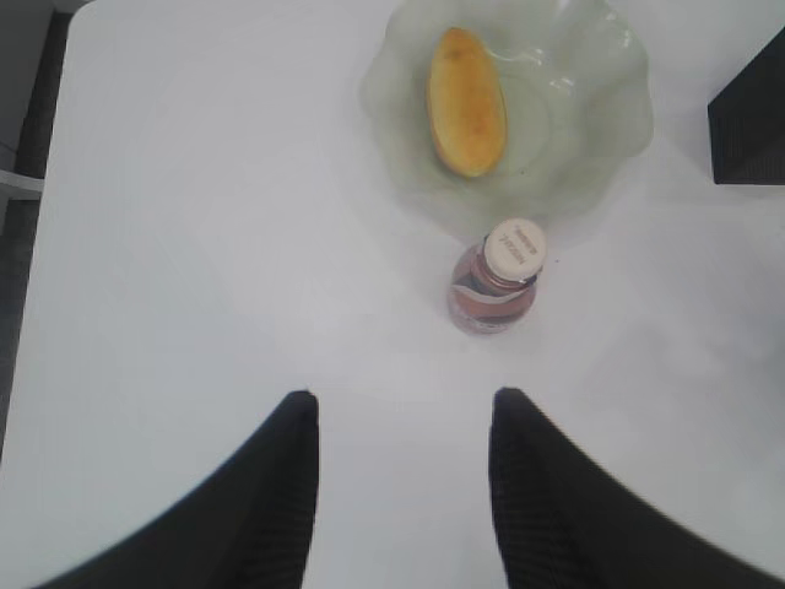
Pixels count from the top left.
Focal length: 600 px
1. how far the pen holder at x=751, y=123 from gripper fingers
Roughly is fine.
17 in
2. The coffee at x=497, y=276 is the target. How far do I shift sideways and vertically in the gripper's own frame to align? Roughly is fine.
2 in to the right, then 2 in down
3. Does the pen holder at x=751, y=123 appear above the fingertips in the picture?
yes
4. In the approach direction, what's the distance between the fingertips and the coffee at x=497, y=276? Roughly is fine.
8 in
